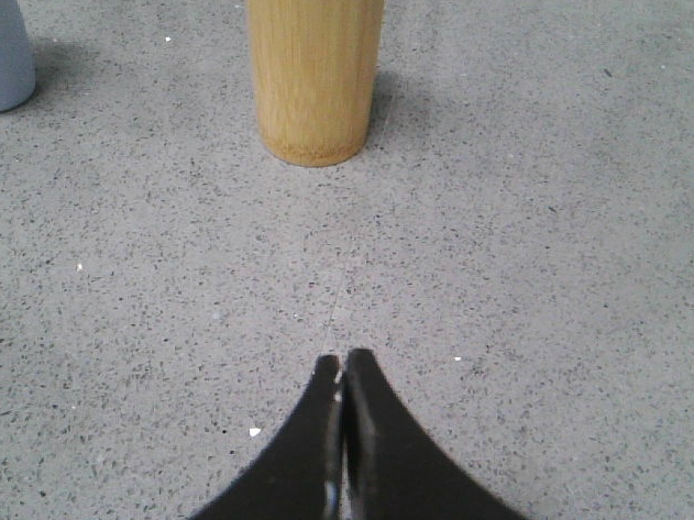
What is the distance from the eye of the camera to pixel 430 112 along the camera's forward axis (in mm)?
411

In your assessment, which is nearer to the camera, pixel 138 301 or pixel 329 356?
pixel 329 356

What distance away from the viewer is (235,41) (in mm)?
443

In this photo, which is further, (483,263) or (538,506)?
(483,263)

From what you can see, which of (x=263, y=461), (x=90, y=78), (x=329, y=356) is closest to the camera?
(x=263, y=461)

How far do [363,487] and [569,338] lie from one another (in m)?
0.265

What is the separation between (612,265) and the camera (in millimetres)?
340

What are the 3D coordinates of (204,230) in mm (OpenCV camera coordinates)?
(-88, -18, 331)

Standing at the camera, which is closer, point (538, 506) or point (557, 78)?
point (538, 506)

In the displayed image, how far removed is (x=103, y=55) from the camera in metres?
0.420

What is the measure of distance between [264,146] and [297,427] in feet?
1.028

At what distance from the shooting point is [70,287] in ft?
0.986

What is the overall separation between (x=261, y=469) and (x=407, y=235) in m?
0.276

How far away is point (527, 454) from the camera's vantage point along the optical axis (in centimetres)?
26.8

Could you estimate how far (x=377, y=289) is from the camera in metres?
0.316

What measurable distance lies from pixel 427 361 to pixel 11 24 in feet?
1.083

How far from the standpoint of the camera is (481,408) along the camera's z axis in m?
0.280

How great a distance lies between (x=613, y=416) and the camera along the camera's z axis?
28.3 centimetres

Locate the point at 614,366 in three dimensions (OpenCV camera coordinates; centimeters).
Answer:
(14.5, 5.8, 30.0)

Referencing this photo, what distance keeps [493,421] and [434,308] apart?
68 mm

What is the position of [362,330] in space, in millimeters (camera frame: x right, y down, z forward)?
(8, 39, 300)

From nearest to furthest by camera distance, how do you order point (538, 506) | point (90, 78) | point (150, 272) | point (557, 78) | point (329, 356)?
point (329, 356)
point (538, 506)
point (150, 272)
point (90, 78)
point (557, 78)
